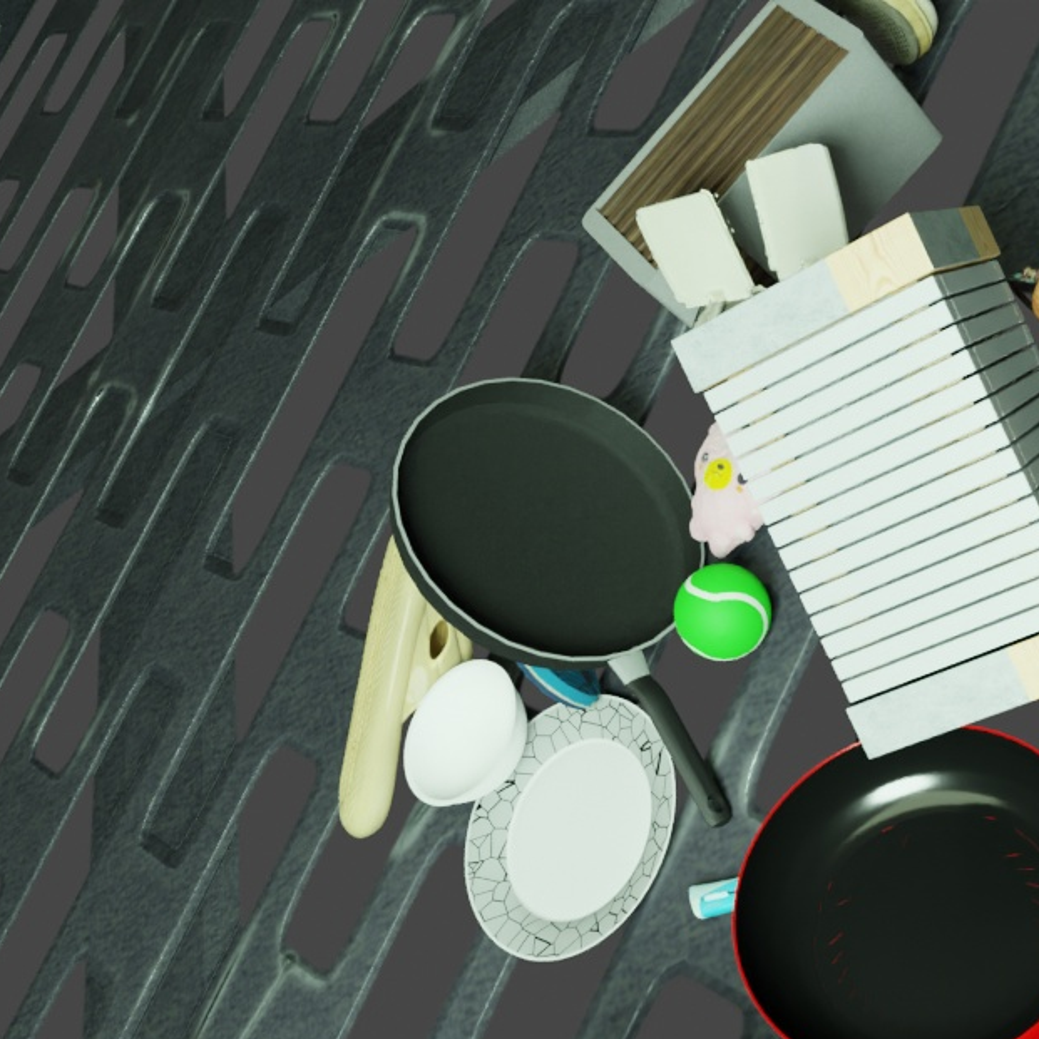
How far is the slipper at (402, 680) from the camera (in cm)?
119.0
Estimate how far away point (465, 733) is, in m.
1.094
